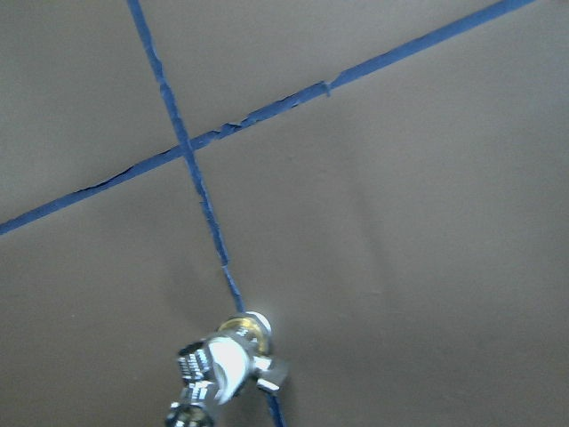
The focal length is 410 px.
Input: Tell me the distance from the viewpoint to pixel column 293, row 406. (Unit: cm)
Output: Roughly 34 cm.
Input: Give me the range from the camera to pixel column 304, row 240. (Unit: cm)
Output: About 33 cm.
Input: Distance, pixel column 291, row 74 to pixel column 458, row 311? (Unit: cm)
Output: It comes to 23 cm.
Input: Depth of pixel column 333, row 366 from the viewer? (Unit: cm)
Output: I'd estimate 33 cm.
